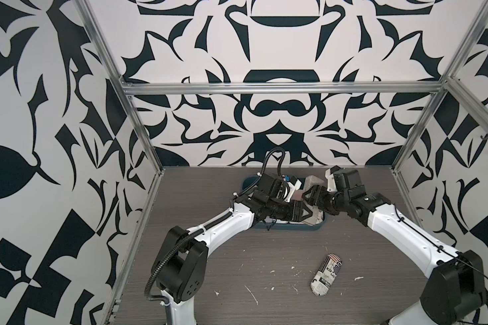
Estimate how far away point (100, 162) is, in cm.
84.7
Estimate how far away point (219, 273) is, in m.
0.904
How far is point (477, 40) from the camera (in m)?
0.809
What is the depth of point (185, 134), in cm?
112.6
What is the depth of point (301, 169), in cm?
124.7
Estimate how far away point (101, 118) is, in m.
0.855
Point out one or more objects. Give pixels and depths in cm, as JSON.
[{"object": "aluminium frame back crossbar", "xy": [126, 87], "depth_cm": 92.9}]
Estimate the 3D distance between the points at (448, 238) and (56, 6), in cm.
142.8
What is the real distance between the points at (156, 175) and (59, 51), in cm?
65.4
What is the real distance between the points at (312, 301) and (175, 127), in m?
0.888
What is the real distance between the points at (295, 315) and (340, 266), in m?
0.230
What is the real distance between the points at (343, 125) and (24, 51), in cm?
103.9
